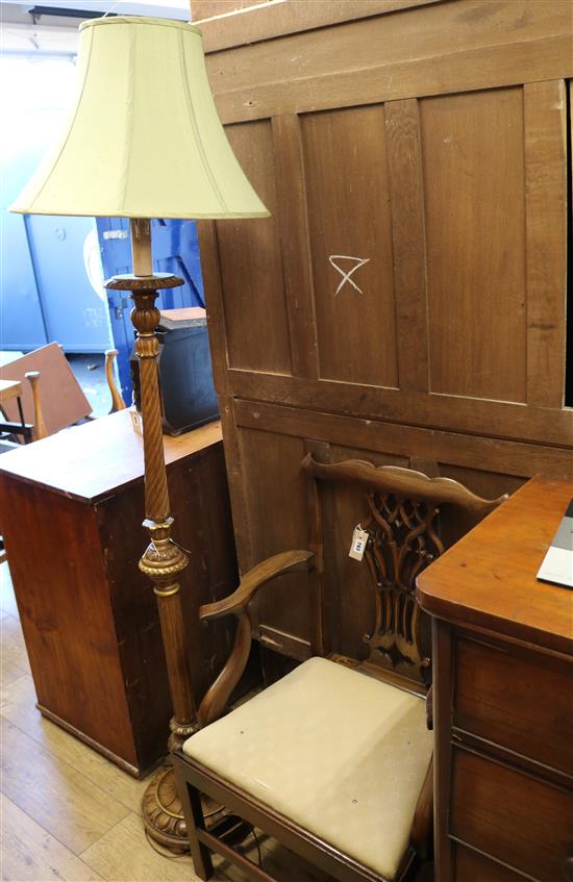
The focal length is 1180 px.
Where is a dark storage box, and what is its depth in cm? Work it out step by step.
Pixel: (182, 371)
Opposite edges: (180, 309), (184, 431)
Size in the image = √((184 - 180)² + (431 - 309)²) = 122 px
Real size ≈ 31.6 cm
Distance = focal length · real size / size in the image = 1180 · 31.6 / 122 = 305.6 cm
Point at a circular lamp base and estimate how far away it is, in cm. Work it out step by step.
Pixel: (174, 819)
Opposite edges: (142, 800), (245, 837)
Size in the image = √((245 - 142)² + (837 - 800)²) = 109 px
Real size ≈ 25.4 cm
Distance = focal length · real size / size in the image = 1180 · 25.4 / 109 = 275.0 cm
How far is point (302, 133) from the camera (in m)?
2.392
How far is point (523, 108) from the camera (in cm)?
208.3
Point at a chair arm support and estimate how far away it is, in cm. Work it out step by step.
Pixel: (243, 627)
Opposite edges: (201, 727), (276, 554)
Size in the image = √((276 - 201)² + (727 - 554)²) = 189 px
Real size ≈ 40.5 cm
Distance = focal length · real size / size in the image = 1180 · 40.5 / 189 = 252.9 cm
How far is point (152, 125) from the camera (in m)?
2.146
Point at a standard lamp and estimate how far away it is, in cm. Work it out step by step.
Pixel: (143, 179)
Opposite edges: (130, 17), (174, 848)
Size in the image = √((174 - 130)² + (848 - 17)²) = 832 px
Real size ≈ 152.0 cm
Distance = focal length · real size / size in the image = 1180 · 152.0 / 832 = 215.6 cm
